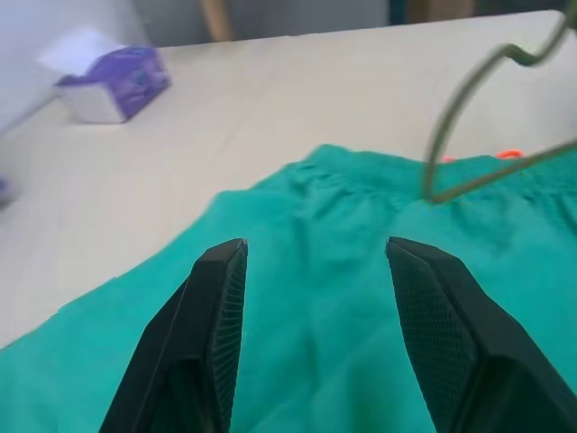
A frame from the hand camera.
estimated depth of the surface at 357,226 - 23.4 cm
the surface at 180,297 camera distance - 7.2 cm
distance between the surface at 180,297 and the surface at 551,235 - 21.4 cm
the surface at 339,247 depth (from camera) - 22.2 cm
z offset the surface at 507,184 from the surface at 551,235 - 3.5 cm
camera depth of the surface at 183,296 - 7.2 cm
